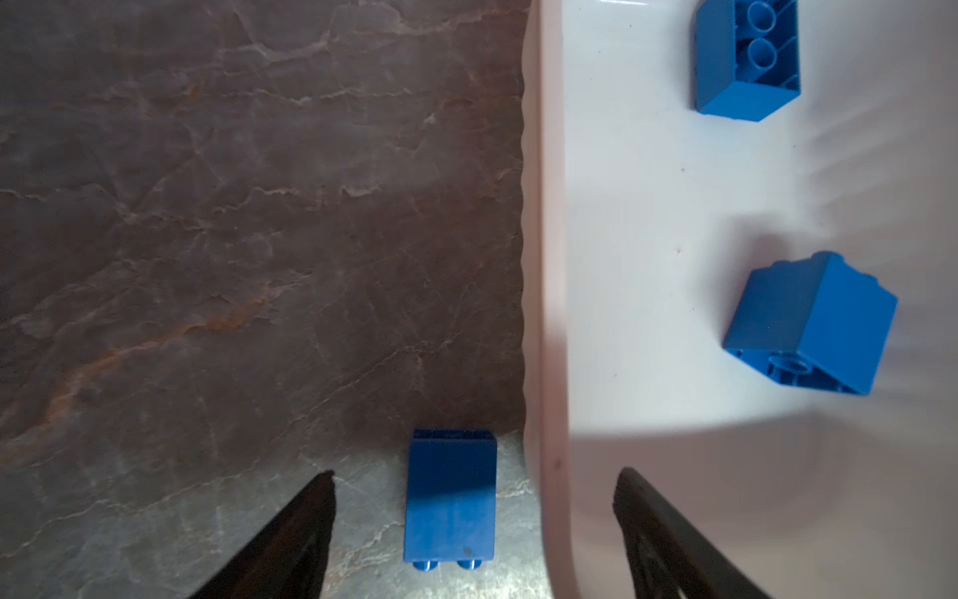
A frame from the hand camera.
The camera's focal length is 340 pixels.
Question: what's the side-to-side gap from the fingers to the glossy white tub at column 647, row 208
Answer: 7.8 cm right

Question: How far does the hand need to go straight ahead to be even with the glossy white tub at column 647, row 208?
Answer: 8.7 cm

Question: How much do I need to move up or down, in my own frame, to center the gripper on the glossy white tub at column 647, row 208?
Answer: 5.4 cm up

